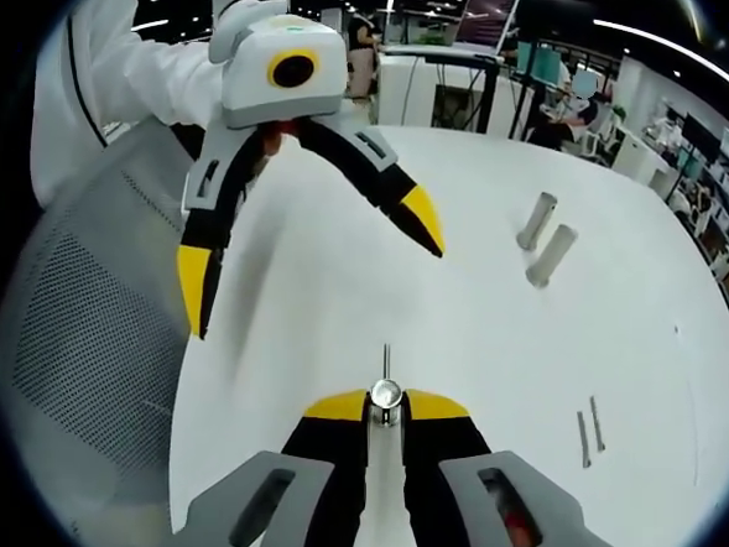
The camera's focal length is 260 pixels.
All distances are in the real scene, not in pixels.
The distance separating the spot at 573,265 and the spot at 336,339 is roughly 268 millimeters.
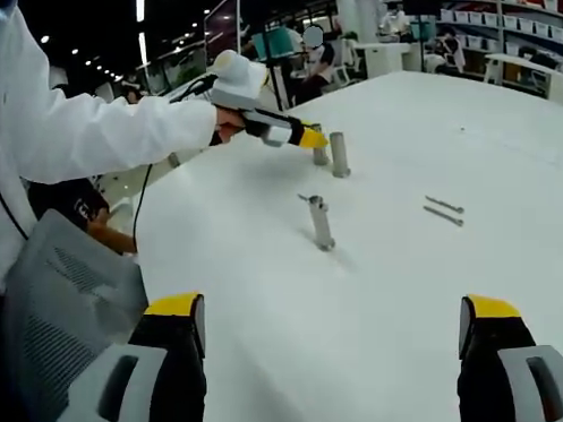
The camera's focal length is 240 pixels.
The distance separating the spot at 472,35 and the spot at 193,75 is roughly 5130 millimeters.
